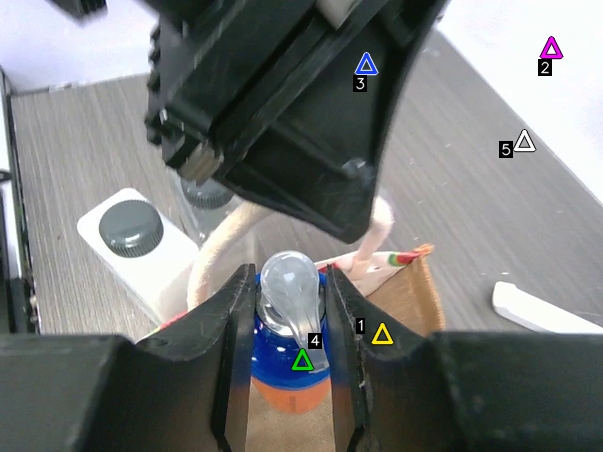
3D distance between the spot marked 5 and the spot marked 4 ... 0.566 m
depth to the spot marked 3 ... 0.102 m
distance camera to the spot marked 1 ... 0.080 m
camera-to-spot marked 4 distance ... 0.154 m
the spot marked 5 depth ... 0.560 m
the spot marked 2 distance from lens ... 0.542 m
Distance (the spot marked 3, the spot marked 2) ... 0.610 m
